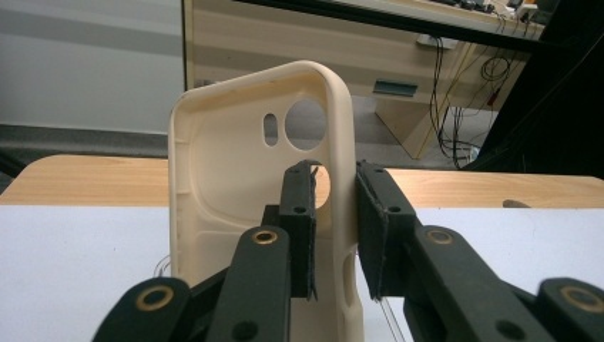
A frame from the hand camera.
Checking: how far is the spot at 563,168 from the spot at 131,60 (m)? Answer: 1.74 m
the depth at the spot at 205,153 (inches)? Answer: 7 in
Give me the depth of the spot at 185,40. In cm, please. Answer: 114 cm
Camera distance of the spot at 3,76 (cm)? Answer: 109 cm
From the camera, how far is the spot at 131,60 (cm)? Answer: 113 cm
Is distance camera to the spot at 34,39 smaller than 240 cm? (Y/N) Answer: Y
